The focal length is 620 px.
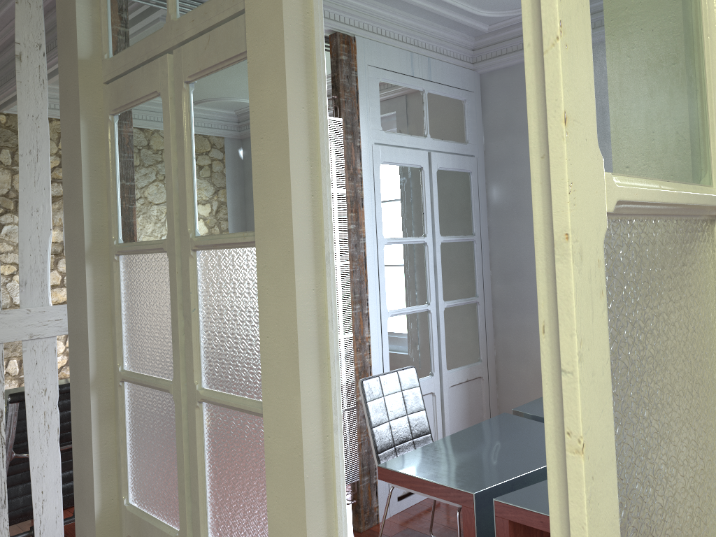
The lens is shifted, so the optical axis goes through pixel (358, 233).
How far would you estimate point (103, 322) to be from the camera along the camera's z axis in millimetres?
2125

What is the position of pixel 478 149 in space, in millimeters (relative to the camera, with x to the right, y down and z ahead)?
(863, -600, 4428)

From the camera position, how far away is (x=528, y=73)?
1.62ft

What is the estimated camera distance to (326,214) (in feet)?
4.52

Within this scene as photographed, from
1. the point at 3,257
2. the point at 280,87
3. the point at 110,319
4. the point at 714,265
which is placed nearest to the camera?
the point at 714,265

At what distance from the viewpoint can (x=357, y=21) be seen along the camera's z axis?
3.62m

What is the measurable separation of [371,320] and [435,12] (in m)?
1.90

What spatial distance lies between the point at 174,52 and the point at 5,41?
2.86 m

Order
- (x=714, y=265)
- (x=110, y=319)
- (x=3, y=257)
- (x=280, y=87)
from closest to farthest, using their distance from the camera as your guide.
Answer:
(x=714, y=265) < (x=280, y=87) < (x=110, y=319) < (x=3, y=257)

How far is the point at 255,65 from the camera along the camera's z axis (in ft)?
4.60

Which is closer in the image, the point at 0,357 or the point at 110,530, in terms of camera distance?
the point at 110,530

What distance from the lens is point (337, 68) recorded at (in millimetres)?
3467

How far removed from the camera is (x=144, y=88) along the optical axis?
76.7 inches

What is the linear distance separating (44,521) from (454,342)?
2582 mm

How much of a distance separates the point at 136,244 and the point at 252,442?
0.80 meters

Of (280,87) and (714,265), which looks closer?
(714,265)

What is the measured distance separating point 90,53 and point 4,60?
2622 millimetres

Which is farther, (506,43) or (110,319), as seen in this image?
(506,43)

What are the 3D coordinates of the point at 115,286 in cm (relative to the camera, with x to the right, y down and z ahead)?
(-83, 18, 213)

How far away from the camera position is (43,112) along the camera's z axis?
243 cm

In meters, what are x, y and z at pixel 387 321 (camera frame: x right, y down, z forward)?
(0.18, 0.52, 3.67)

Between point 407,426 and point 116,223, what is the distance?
5.96 ft

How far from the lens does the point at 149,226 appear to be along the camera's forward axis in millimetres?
1971
